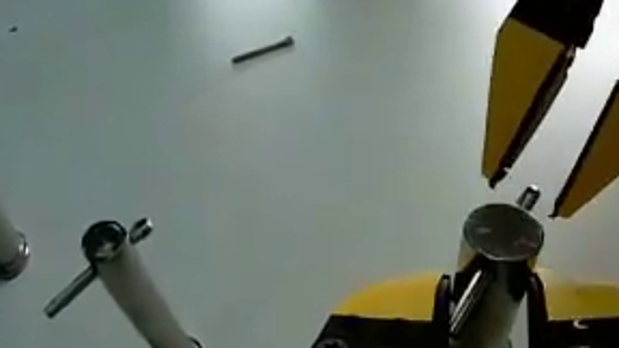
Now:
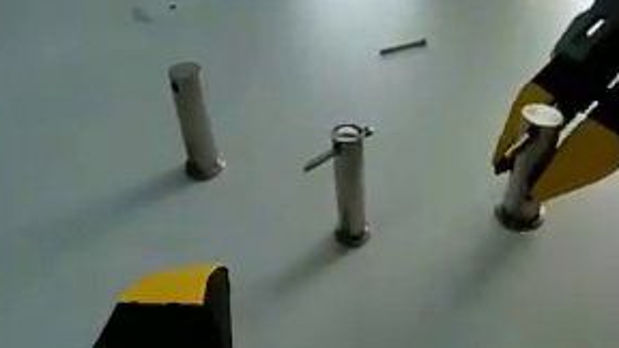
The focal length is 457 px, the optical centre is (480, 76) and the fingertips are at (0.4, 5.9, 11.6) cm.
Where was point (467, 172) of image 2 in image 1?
[344, 235]
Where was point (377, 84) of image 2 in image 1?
[224, 107]
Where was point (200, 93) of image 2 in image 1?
out of view
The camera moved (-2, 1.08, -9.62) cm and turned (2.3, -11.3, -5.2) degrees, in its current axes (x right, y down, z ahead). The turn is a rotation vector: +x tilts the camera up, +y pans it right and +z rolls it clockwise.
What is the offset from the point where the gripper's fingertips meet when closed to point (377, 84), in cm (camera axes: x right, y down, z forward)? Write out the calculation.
In image 1: (224, 107)
Lens distortion: too large to triangulate
Depth ≈ 35.0 cm
Right of the camera = (x - centre x) * depth / focal length = (377 - 480) * 35.0 / 457 = -7.9 cm
Down from the camera = (y - centre y) * depth / focal length = (84 - 76) * 35.0 / 457 = 0.6 cm
From the fingertips = (right, down, depth) - fingertips = (-7.9, 0.6, 35.0) - (0.4, 5.9, 11.6) = (-8.3, -5.3, 23.4) cm
Would the fingertips close on that exact spot? no
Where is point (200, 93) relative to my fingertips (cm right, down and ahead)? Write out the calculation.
In image 1: out of view, so can't triangulate
Depth ≈ 20.8 cm
Right of the camera ≈ -14.7 cm
Down from the camera ≈ 0.9 cm
From the fingertips = (right, down, depth) - fingertips = (-14.7, 0.9, 20.8) - (0.4, 5.9, 11.6) = (-15.1, -5.0, 9.2) cm
Would the fingertips close on that exact spot? no
